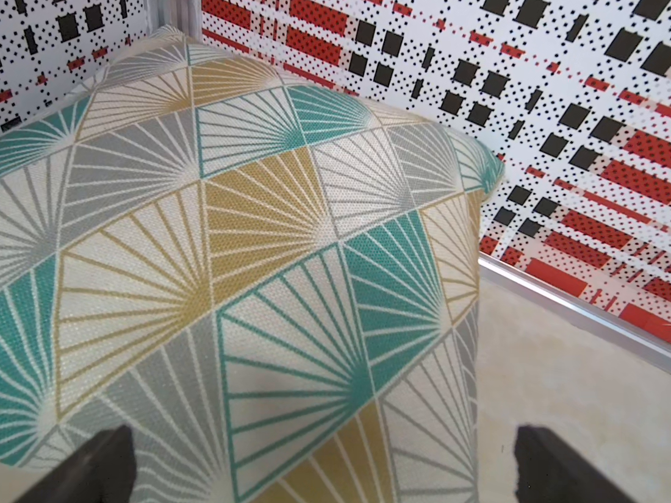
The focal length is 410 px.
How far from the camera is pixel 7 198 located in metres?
0.21

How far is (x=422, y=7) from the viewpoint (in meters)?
0.38

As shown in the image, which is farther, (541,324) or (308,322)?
(541,324)

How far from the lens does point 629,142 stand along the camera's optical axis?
1.292 feet

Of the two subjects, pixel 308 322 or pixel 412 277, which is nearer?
pixel 308 322

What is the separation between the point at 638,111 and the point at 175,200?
1.320 feet

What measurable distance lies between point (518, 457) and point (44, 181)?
24.3cm

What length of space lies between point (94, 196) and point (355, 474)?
0.18 metres

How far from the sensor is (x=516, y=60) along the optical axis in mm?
383

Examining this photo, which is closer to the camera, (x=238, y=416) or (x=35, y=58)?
(x=238, y=416)

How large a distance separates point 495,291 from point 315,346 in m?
0.33

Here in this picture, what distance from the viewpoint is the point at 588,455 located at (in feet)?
1.23

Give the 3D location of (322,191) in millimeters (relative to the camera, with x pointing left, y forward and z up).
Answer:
(8, 244, 34)

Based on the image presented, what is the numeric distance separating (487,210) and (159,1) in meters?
0.45

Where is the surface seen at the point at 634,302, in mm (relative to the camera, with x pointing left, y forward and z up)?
(-353, 506, -54)

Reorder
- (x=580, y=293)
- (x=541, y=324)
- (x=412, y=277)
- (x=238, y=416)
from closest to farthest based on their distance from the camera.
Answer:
(x=238, y=416)
(x=412, y=277)
(x=541, y=324)
(x=580, y=293)

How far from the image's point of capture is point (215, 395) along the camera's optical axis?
0.583 ft

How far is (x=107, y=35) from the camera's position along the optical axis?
1.353 feet

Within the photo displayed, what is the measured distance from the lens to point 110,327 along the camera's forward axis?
18.1cm

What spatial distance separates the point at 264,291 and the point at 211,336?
30mm

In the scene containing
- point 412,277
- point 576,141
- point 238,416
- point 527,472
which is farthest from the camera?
point 576,141

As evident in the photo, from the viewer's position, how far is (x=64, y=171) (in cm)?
21.9

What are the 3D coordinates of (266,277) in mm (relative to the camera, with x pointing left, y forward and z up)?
(34, 200, -11)
